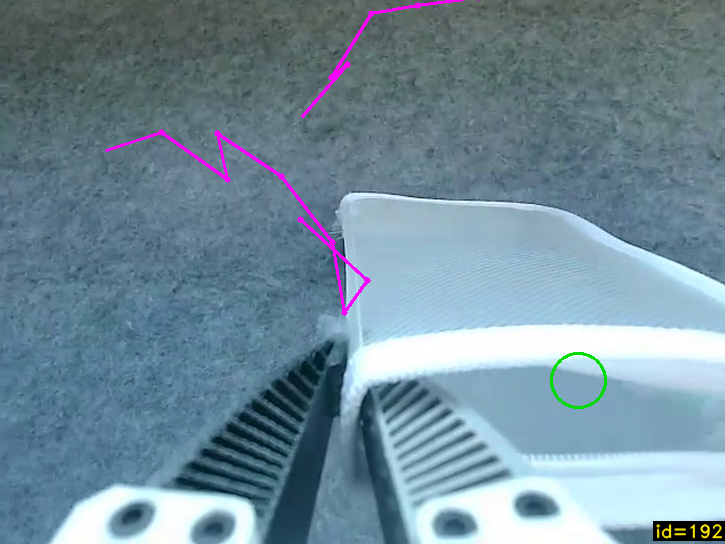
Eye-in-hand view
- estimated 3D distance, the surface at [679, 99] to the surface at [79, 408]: 0.43 m
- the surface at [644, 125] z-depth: 0.34 m
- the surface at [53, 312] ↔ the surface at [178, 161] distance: 0.13 m
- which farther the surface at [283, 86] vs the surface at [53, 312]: the surface at [283, 86]
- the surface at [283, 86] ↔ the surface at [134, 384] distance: 0.23 m
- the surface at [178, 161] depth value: 0.36 m
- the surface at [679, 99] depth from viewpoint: 0.35 m
